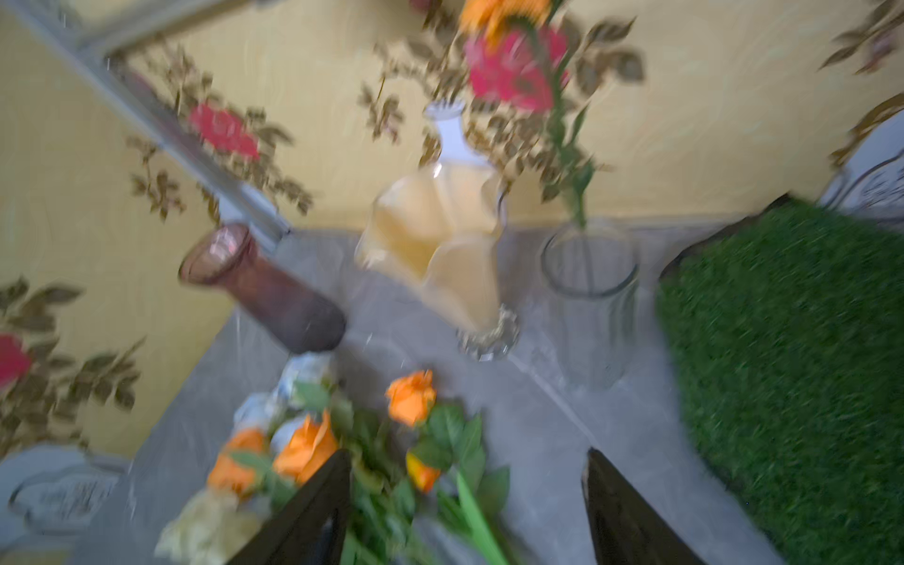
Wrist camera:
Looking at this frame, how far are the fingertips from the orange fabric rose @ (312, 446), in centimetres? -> Distance is 30.3 cm.
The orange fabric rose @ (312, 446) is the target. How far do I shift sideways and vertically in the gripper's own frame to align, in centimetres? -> Move 15.8 cm to the left and 20.1 cm down.
